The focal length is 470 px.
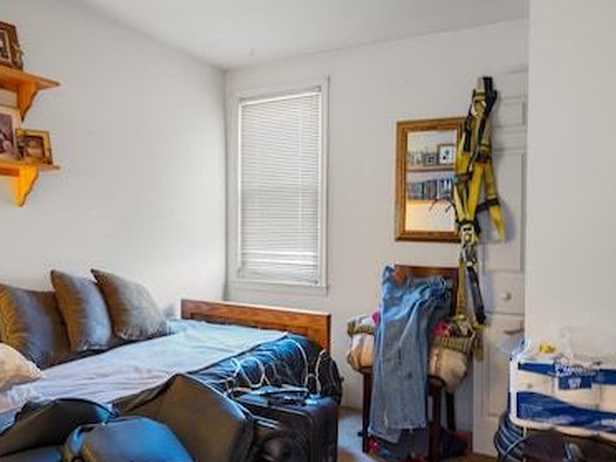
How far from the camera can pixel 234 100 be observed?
398 centimetres

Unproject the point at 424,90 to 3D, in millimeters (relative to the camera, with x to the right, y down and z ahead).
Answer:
(802, -965, 3205)

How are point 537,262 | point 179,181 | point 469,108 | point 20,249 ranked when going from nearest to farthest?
1. point 537,262
2. point 20,249
3. point 469,108
4. point 179,181

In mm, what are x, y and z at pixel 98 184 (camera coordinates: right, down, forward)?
(-1336, -295, 2979)

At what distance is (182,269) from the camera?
143 inches

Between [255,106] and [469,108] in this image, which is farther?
[255,106]

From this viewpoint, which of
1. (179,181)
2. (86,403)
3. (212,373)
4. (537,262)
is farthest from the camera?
(179,181)

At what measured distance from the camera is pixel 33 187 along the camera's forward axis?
2.62m

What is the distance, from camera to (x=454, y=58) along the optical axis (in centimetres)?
311

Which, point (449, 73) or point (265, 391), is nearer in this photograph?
point (265, 391)

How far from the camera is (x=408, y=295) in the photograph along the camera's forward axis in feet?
9.38

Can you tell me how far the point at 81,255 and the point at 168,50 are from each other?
5.37 ft

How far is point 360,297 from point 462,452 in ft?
3.90

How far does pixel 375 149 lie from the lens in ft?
11.1

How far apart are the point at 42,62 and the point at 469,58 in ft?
8.52

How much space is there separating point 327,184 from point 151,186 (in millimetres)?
1287

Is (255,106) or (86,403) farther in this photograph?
(255,106)

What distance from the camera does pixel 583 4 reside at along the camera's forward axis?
1697mm

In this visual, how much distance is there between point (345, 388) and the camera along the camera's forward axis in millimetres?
3519

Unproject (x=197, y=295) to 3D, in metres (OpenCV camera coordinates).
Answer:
(-0.88, 0.52, 3.74)

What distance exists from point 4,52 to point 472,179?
264 cm

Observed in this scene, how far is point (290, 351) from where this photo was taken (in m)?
2.63

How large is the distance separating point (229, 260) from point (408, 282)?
5.61 ft
